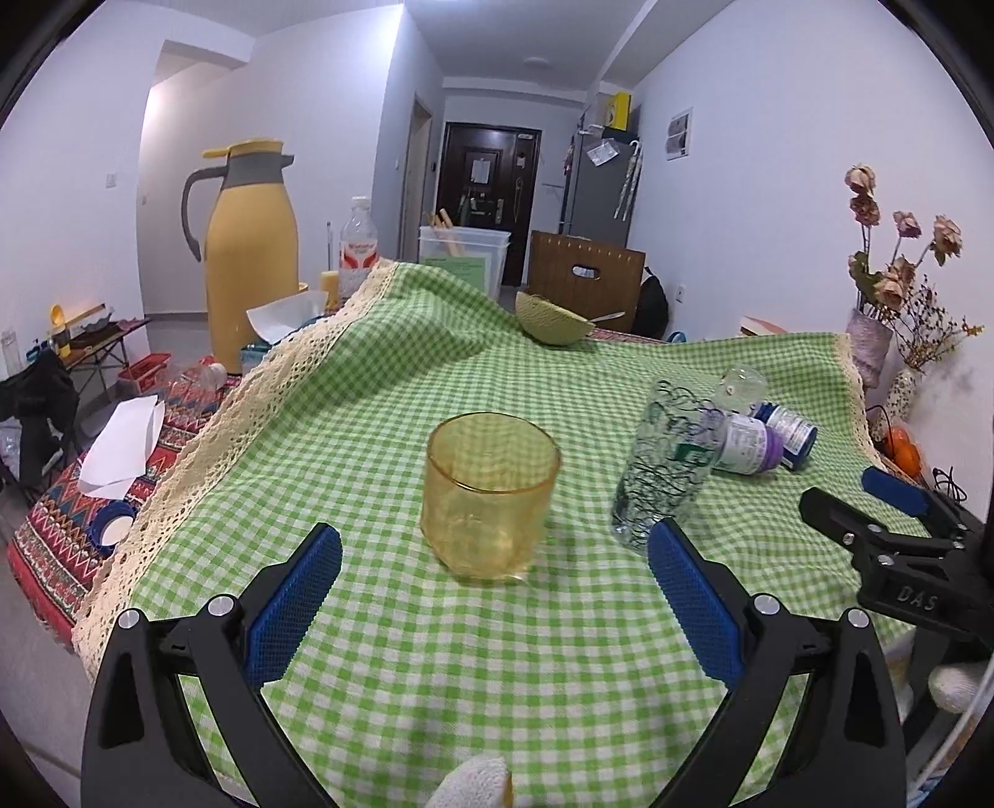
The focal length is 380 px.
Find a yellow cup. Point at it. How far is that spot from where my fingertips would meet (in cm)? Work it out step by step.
Where the fingertips would meet: pixel (492, 516), depth ≈ 13.1 cm
Yellow cup: pixel (488, 498), depth ≈ 18.2 cm
Forward = object depth - fingertip depth = 18.2 - 13.1 = 5.1 cm
Right of the fingertips ≈ -0.2 cm
Down from the fingertips ≈ 0.4 cm
Distance = √(forward² + right² + down²) = √(5.1² + (-0.2)² + 0.4²) = 5.1 cm
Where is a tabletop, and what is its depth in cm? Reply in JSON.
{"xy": [560, 684], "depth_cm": 16.7}
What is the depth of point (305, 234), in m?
2.37
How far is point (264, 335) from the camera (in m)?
0.35
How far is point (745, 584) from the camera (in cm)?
23.0
